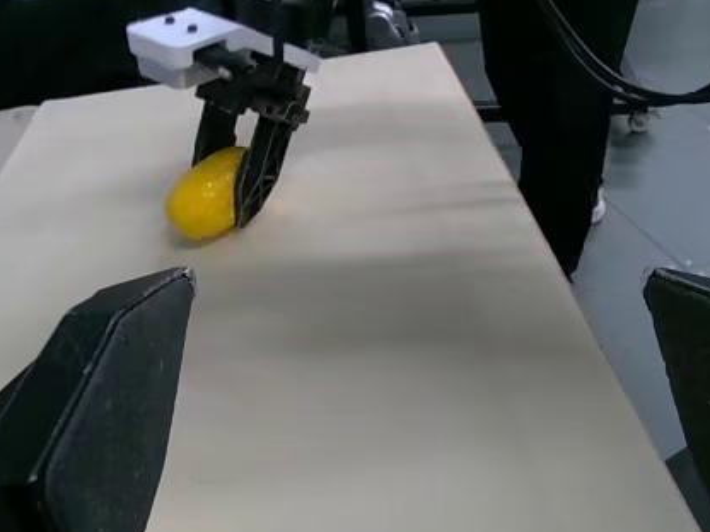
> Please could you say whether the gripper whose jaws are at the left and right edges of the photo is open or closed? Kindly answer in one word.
Open
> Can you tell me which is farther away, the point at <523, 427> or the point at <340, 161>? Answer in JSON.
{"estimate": "point at <340, 161>"}
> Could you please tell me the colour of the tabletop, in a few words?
Pale cream or off-white
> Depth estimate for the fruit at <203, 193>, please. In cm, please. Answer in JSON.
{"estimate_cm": 42.8}
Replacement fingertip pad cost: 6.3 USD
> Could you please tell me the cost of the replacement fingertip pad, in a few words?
6.3 USD
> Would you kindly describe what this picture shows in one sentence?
A robot gripper holds a yellow, lemon-like object at a pale tabletop, while the dark jaws of another gripper frame the view in the foreground.
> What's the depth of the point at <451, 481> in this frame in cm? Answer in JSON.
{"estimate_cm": 28.8}
